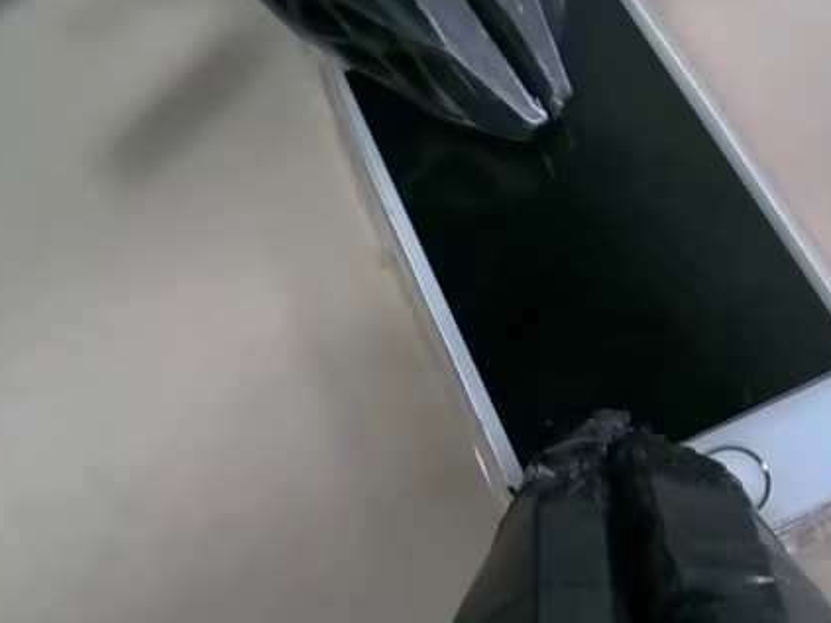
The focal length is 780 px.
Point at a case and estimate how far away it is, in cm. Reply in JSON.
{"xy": [401, 246], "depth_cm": 12.7}
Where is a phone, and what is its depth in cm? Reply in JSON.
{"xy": [609, 264], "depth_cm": 11.9}
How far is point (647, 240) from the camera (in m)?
0.120
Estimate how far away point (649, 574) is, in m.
0.067
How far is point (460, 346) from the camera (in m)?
0.119
